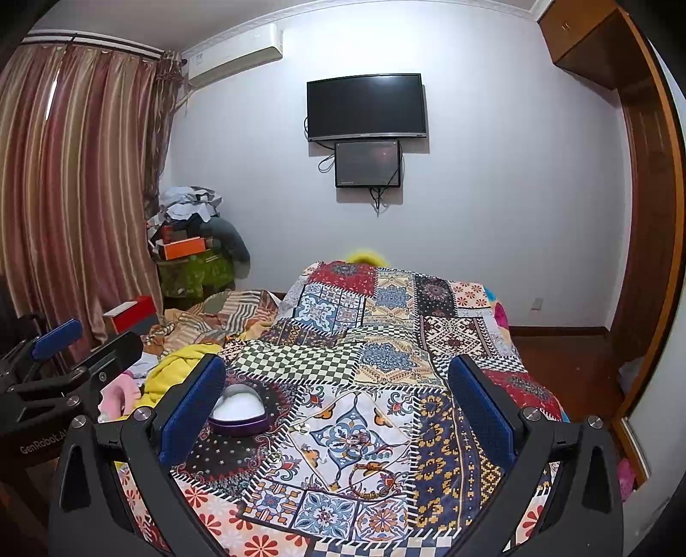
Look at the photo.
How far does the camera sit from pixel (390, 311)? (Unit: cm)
82.9 centimetres

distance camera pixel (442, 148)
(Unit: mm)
1350 millimetres

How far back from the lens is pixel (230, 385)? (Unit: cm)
44.8 centimetres

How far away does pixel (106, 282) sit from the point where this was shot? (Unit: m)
1.313 metres

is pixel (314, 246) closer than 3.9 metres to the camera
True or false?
True

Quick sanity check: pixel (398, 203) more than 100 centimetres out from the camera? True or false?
True

